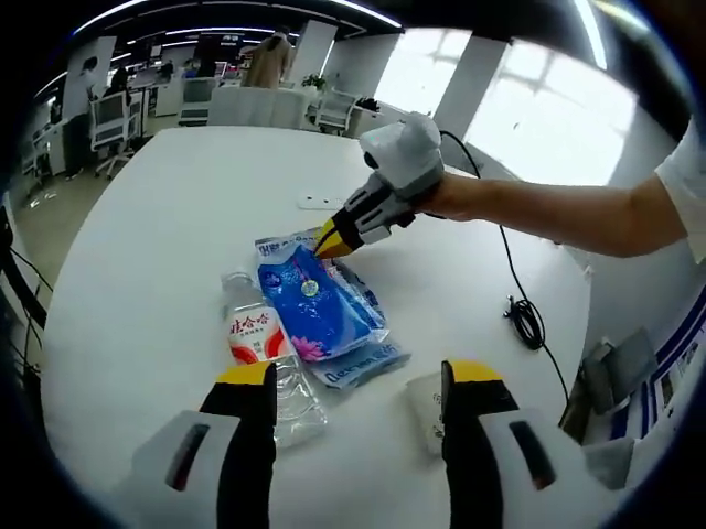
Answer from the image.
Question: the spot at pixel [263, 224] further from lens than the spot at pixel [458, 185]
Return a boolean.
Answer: true

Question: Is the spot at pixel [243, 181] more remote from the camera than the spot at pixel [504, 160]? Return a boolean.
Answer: false

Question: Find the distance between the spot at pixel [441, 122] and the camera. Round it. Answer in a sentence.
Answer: The distance from the camera to the spot at pixel [441, 122] is 262 cm.

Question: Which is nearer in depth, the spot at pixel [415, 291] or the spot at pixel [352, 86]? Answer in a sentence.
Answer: Between the spot at pixel [415, 291] and the spot at pixel [352, 86], the one that comes first in depth is the spot at pixel [415, 291].

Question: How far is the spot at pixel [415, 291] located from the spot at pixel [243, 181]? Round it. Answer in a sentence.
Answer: The distance of the spot at pixel [415, 291] from the spot at pixel [243, 181] is about 39 cm.

